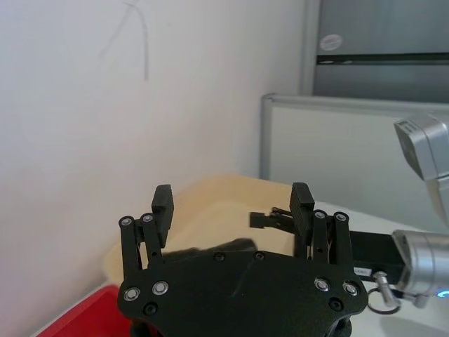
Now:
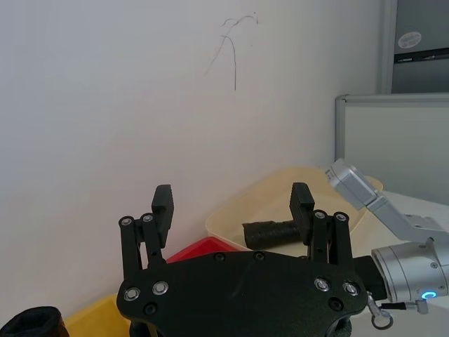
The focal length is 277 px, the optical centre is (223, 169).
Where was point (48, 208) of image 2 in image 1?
out of view
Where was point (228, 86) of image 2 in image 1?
[136, 74]
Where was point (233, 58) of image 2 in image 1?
[144, 37]
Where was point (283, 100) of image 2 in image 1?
[207, 96]
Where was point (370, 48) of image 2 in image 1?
[295, 46]
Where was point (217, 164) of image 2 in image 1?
[124, 178]
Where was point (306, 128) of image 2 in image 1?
[233, 129]
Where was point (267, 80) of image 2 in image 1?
[189, 71]
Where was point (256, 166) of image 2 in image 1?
[175, 176]
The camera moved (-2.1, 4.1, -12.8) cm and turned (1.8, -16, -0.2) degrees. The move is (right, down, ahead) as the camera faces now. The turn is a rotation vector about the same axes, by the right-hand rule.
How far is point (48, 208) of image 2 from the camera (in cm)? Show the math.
In image 1: out of view, so can't triangulate
Depth ≈ 38.3 cm
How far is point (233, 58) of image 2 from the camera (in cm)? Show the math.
In image 1: (144, 37)
Lens distortion: small
Without the rotation = (144, 37) rotated by (-1.8, 16, 0.2) degrees = (224, 52)
Disparity in x = 224 − 233 = -9 px, too small to triangulate
Depth ≈ 58.2 cm
